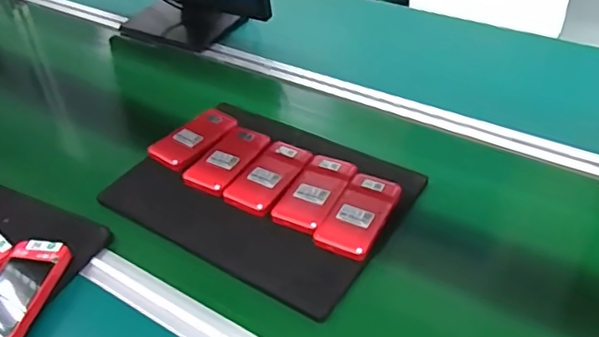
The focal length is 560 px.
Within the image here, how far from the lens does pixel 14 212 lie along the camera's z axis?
0.705 metres

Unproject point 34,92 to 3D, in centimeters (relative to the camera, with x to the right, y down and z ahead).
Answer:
(-75.4, -21.6, 161.1)

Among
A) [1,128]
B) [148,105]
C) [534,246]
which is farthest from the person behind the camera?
[534,246]

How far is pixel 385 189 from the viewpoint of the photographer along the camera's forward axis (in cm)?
67.7

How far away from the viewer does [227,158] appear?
74.8cm

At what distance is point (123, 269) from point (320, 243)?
0.240m

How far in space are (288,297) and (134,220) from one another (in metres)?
0.234

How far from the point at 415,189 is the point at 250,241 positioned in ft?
0.714

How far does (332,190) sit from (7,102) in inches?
32.15

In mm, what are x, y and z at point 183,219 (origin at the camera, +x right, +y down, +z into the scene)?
(-144, 63, 697)

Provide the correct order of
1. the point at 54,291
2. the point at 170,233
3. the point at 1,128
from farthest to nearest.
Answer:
the point at 1,128, the point at 170,233, the point at 54,291

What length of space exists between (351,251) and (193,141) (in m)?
0.293

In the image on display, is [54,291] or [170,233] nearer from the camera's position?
[54,291]

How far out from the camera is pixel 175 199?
0.708 meters

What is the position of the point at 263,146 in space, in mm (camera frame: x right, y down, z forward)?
(-49, -30, 768)

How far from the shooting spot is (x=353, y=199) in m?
0.674

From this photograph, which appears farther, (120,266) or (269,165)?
(269,165)

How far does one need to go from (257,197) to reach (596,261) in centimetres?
62.0

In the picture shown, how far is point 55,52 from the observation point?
156.7 centimetres

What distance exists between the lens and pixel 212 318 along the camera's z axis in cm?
65.7

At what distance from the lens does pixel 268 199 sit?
2.250 feet

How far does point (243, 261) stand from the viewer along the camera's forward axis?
658 mm

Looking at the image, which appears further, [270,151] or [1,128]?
[1,128]
